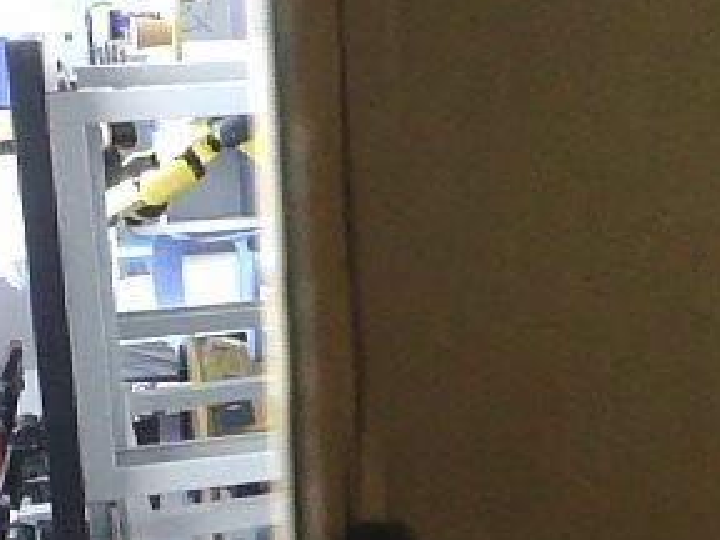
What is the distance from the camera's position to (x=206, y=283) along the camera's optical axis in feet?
11.480

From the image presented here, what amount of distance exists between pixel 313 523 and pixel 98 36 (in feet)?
10.525

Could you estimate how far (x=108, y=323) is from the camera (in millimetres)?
1508

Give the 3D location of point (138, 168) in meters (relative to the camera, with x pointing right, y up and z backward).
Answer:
(-0.516, 0.236, -2.869)

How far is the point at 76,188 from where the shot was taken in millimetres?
1464

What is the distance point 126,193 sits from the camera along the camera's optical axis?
9.321 ft

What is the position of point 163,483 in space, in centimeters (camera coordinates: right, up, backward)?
(-26.2, -28.6, -163.8)

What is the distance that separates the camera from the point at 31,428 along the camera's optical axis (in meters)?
1.628

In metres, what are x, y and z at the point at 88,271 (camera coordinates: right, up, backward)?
(-0.327, -0.002, -1.481)

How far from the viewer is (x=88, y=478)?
150.5 cm

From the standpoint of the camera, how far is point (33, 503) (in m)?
1.528

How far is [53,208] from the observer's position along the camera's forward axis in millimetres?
1452

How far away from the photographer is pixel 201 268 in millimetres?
3487
